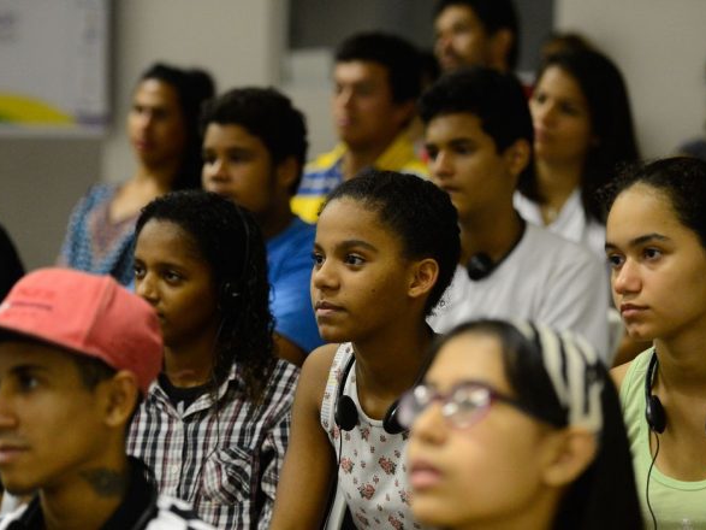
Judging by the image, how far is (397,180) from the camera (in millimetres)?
5625

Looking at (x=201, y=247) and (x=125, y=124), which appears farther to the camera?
(x=125, y=124)

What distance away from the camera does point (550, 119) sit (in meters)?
8.53

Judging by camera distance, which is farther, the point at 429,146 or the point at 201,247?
the point at 429,146

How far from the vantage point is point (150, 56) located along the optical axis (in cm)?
1180

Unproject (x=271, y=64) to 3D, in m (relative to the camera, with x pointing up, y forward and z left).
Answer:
(0.91, 11.40, 0.37)

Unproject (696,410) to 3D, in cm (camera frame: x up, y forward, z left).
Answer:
(-29, 496, -68)

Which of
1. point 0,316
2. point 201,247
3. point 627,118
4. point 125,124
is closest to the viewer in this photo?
point 0,316

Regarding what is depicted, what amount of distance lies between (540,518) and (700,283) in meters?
1.51

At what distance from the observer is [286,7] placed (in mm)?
11572

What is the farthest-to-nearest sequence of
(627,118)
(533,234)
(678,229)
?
(627,118), (533,234), (678,229)

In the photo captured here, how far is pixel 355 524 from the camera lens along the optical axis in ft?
18.1

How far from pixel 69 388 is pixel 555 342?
96cm

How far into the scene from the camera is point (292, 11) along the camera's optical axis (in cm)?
1168

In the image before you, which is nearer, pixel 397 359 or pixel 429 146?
pixel 397 359

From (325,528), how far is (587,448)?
215 cm

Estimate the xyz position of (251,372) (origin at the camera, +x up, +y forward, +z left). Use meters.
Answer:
(-0.25, 5.82, 0.23)

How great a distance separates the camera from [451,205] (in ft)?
18.8

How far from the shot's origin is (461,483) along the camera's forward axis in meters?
3.37

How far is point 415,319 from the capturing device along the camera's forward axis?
17.9 feet

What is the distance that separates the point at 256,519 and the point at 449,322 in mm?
1393

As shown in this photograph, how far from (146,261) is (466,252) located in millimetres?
1545

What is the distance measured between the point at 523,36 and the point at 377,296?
595 cm
